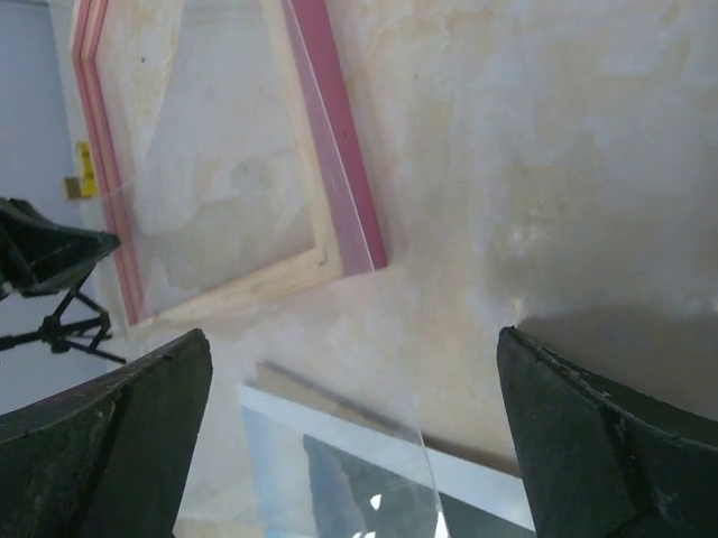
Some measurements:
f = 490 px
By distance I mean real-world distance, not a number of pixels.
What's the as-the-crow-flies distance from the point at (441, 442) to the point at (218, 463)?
Roughly 29.5 cm.

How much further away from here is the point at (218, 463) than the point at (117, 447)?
Roughly 32.2 cm.

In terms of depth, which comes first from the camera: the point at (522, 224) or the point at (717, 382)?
The point at (717, 382).

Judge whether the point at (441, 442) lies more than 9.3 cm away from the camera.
Yes.

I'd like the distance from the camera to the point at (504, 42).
Roughly 13.4 cm.

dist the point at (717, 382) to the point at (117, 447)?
Roughly 12.6 cm.

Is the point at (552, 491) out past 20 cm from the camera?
No.

